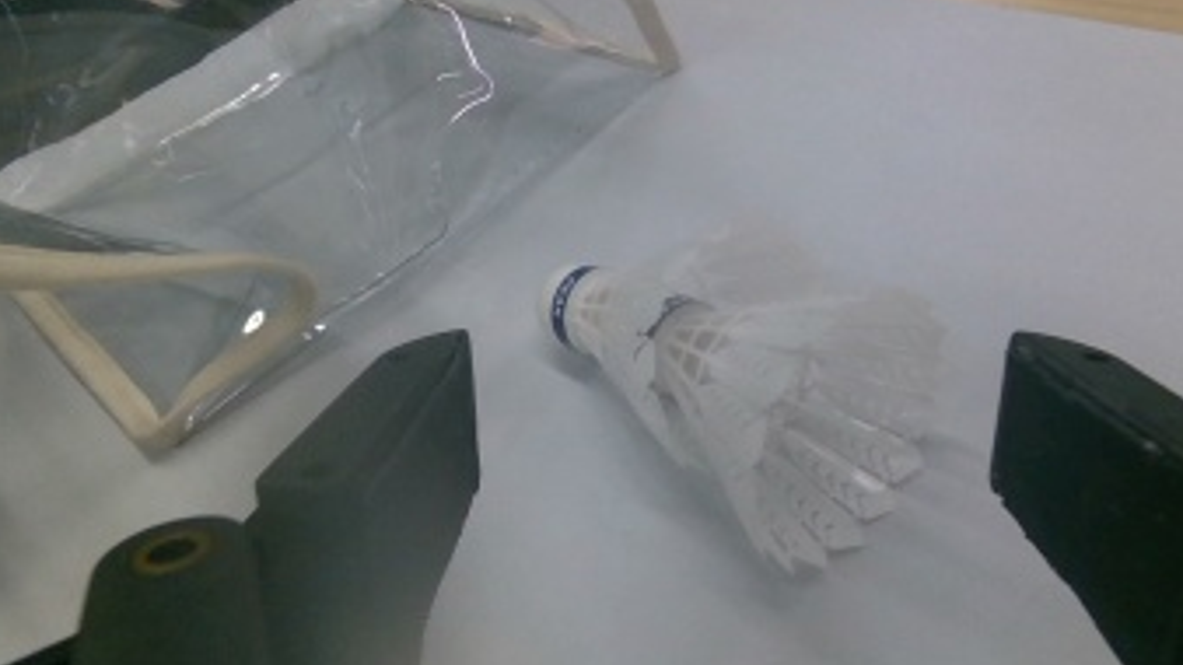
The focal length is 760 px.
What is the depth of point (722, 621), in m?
0.169
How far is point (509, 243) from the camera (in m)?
0.273
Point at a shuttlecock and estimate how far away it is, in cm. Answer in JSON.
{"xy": [733, 386], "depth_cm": 16.2}
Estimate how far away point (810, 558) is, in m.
0.174
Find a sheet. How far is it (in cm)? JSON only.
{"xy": [981, 173], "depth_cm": 25.0}
